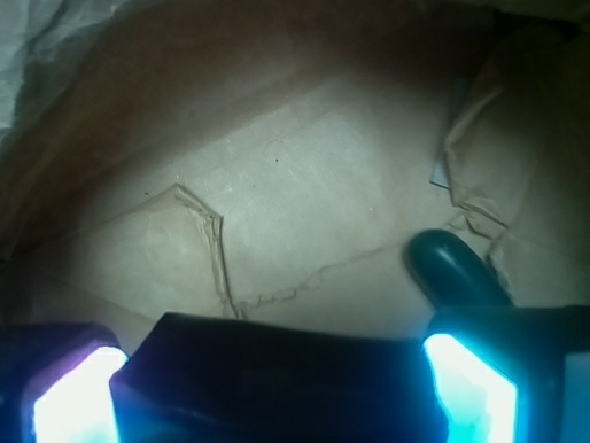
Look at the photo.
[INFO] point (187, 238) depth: 0.158 m
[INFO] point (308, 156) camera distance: 0.157 m
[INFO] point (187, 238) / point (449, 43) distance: 0.134 m
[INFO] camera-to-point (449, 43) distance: 0.154 m
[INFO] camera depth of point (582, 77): 0.146 m
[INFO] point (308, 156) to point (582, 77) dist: 0.112 m
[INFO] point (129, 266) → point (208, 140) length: 0.064 m
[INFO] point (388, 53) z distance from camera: 0.154 m
